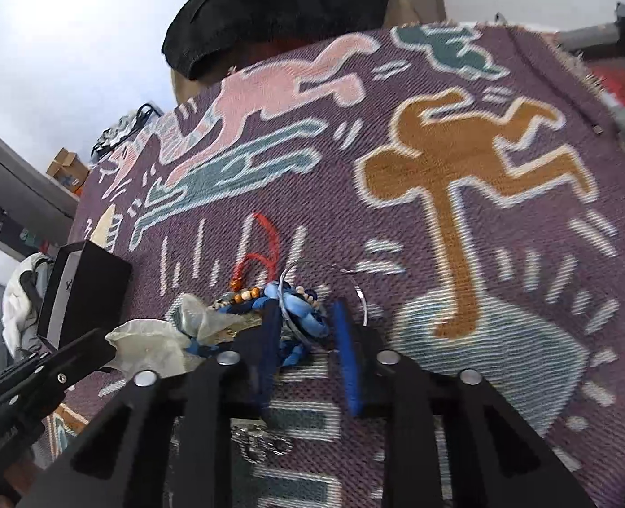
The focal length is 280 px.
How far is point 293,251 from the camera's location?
0.176 metres

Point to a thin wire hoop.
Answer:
[352, 284]

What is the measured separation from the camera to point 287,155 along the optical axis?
0.713 feet

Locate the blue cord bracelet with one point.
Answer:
(300,317)

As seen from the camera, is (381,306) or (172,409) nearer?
(172,409)

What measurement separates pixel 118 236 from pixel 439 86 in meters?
0.383

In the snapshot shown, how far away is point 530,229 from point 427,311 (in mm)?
80

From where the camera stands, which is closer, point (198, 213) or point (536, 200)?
point (536, 200)

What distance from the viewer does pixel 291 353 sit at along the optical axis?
13.5 cm

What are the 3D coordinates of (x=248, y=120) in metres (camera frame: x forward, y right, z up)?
(0.267, -0.068, 0.143)

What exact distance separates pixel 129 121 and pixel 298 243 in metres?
1.887

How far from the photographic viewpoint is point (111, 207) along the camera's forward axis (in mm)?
325

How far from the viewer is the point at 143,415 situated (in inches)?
2.02

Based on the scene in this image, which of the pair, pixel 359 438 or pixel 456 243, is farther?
pixel 456 243

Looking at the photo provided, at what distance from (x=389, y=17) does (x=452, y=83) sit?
0.942ft

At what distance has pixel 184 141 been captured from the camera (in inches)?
12.15

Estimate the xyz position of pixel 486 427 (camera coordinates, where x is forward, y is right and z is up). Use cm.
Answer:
(4.9, 4.4, -4.4)

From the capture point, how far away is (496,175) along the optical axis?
143 millimetres

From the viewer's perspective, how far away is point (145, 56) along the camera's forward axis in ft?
3.623
